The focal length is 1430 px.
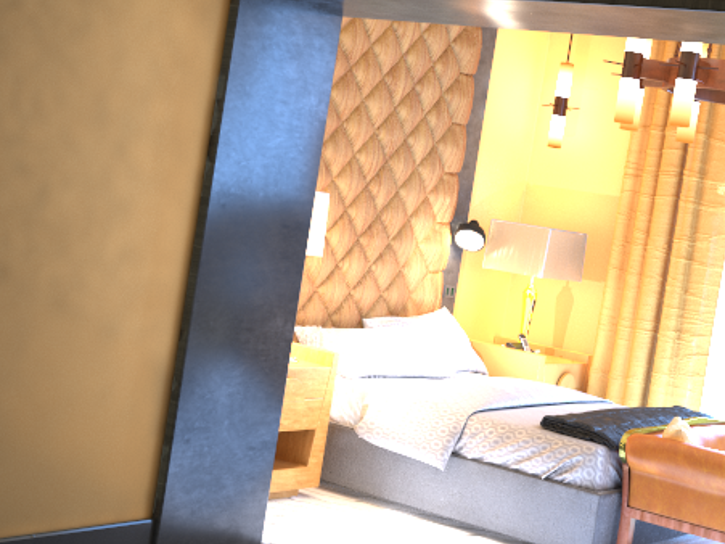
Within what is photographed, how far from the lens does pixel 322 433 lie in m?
6.72

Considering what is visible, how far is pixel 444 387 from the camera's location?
22.8 feet

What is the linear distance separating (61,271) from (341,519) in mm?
2236

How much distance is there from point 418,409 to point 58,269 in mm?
2458

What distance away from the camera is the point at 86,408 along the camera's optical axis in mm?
4811

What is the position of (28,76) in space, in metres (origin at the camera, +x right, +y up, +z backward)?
(-1.01, 0.59, -4.41)

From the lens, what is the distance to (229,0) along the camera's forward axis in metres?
5.04

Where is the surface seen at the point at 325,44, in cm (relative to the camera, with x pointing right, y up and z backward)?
(-14, 86, -543)

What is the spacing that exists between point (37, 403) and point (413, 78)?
383 cm

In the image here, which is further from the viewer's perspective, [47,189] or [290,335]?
[290,335]

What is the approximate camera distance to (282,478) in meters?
6.53

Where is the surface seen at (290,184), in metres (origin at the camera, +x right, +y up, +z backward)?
(-0.27, 0.33, -5.40)

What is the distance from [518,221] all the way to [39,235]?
5.08 meters

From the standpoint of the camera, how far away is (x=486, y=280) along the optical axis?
8989 mm

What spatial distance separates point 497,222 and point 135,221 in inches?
157

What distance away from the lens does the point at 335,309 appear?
7.67 m

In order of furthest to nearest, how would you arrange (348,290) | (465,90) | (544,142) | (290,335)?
1. (544,142)
2. (465,90)
3. (348,290)
4. (290,335)

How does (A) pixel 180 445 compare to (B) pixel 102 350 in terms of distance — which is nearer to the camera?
(B) pixel 102 350

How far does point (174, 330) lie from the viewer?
5086 mm

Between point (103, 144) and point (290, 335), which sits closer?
point (103, 144)

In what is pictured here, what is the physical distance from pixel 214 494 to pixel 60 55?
1.76 meters

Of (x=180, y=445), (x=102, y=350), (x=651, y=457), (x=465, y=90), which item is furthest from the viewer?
(x=465, y=90)

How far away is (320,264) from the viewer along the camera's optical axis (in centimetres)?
747
